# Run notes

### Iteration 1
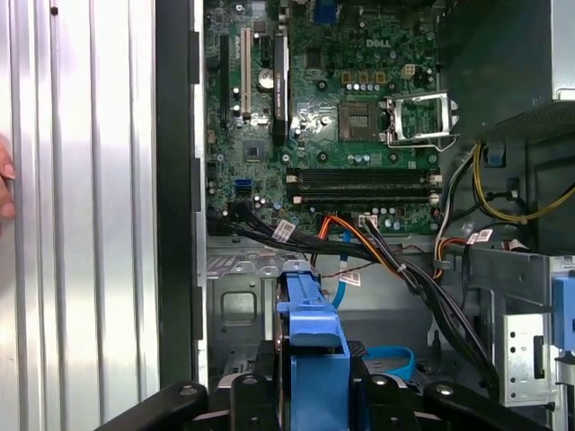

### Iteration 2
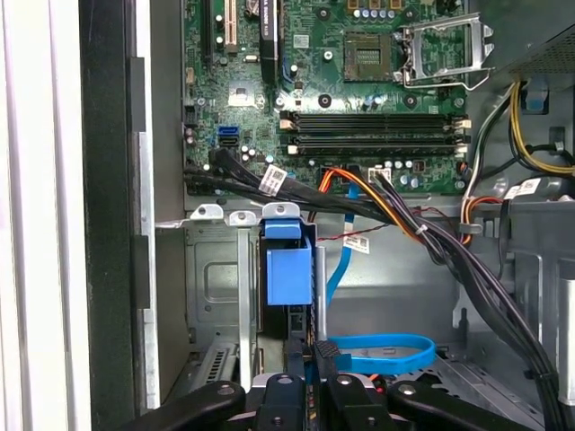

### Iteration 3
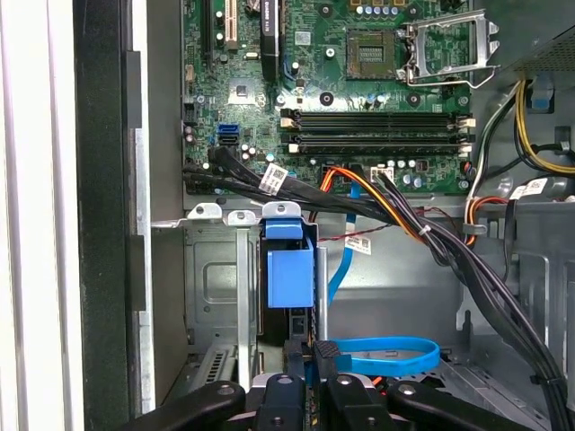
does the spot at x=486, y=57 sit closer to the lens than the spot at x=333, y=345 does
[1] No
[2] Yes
1
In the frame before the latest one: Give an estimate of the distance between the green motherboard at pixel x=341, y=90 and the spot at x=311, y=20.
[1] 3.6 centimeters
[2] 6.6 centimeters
2
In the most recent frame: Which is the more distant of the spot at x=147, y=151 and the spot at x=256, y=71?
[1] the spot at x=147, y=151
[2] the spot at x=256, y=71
2
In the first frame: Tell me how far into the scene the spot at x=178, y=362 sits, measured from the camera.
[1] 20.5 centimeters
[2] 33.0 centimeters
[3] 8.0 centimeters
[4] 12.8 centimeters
1
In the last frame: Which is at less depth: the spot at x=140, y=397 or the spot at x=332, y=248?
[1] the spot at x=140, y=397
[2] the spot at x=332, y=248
1
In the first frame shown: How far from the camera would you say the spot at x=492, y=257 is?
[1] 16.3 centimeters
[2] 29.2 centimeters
2
